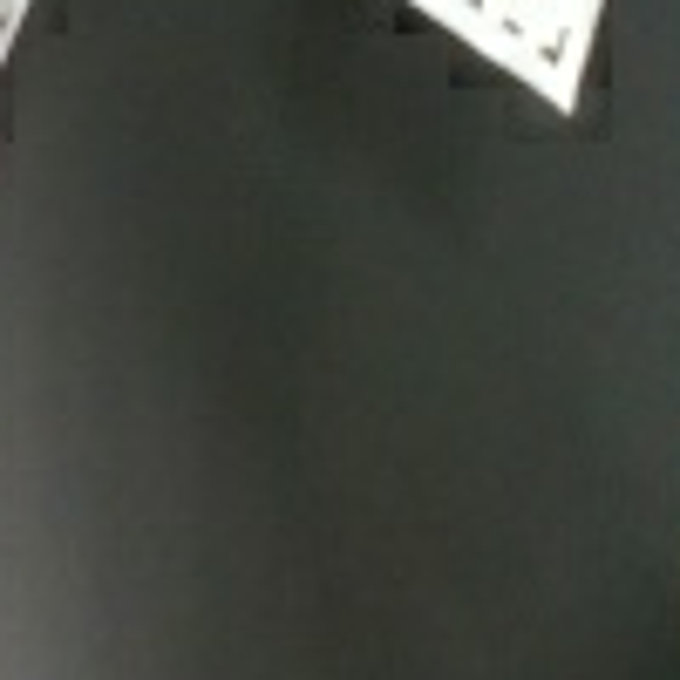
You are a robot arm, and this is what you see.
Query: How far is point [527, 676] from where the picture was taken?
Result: 0.172 meters
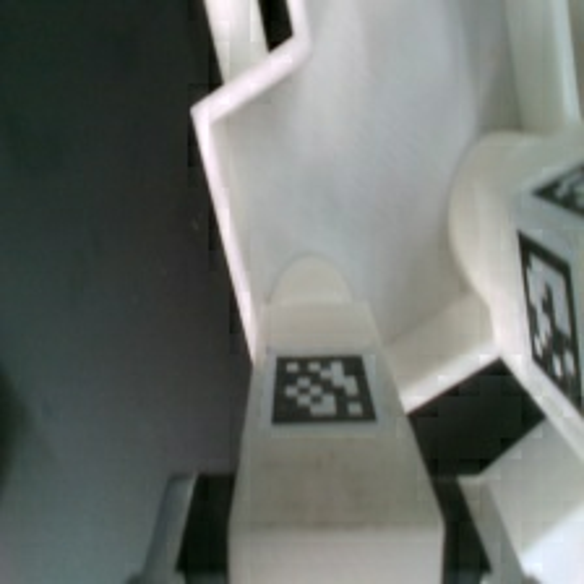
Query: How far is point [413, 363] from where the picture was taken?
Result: 0.142 meters
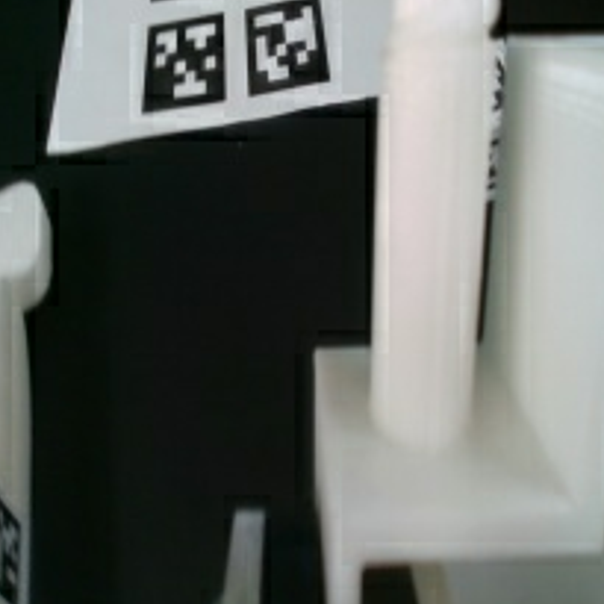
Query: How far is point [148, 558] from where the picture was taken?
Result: 0.178 meters
